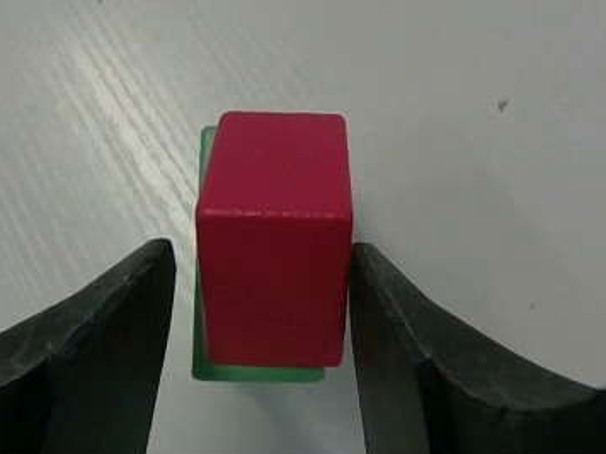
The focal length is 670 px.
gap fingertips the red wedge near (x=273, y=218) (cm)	2
